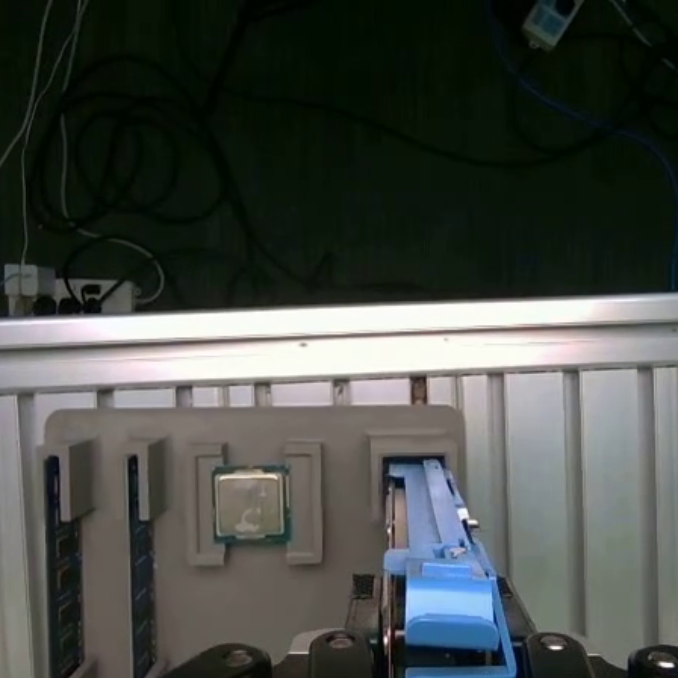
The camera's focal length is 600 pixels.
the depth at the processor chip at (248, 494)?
287 mm.
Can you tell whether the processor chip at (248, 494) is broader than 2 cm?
Yes.
